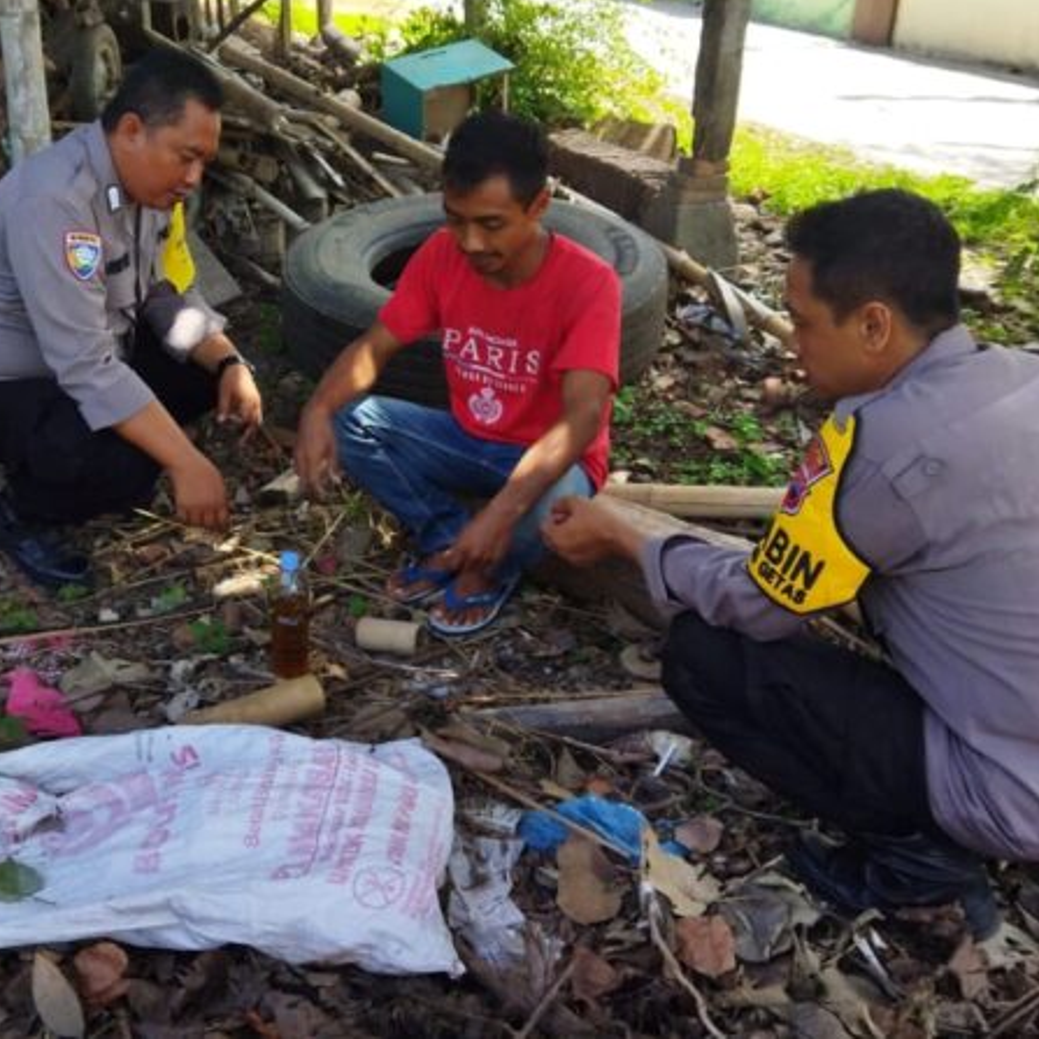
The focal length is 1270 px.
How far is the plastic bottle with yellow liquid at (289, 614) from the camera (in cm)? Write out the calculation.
Edges: (290, 550), (289, 679)
True span ≈ 34.6 cm
Apparent span = sqrt((290 - 289)^2 + (679 - 550)^2) = 129 px
Distance = focal length * true span / apparent span = 1270 * 34.6 / 129 = 340.6 cm
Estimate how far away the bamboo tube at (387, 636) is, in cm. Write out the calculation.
Edges: (353, 632), (418, 639)
True span ≈ 18.7 cm
Apparent span = sqrt((418 - 353)^2 + (639 - 632)^2) = 65 px
Distance = focal length * true span / apparent span = 1270 * 18.7 / 65 = 365.4 cm
